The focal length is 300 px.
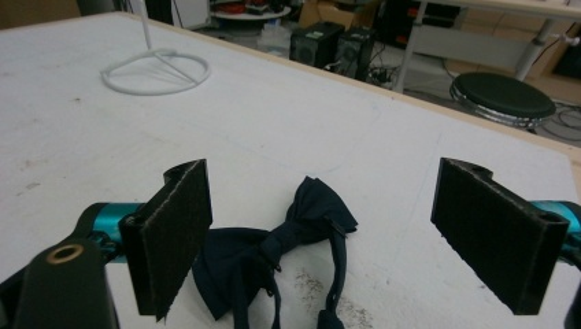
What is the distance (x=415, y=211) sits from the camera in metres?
0.24

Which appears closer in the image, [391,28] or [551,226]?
[551,226]

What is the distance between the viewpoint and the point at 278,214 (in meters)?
0.23

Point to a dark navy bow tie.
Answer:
(274, 265)

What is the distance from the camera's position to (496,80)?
3.561 feet

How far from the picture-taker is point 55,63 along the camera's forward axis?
1.340 feet

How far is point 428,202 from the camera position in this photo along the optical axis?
9.80 inches

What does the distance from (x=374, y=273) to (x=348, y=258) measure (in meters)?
0.02

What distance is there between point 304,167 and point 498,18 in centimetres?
247.9

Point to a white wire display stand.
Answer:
(156, 70)

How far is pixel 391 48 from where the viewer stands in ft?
8.85

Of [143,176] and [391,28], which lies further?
[391,28]

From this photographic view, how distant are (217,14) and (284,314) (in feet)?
9.91

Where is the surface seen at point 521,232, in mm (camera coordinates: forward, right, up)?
(68, 53, -16)

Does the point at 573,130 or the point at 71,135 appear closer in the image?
the point at 71,135

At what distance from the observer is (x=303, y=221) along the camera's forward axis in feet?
0.64

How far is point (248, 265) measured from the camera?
168 mm

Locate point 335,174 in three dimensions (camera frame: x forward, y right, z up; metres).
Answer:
(0.267, 0.040, -0.010)

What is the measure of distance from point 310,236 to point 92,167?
0.19 m
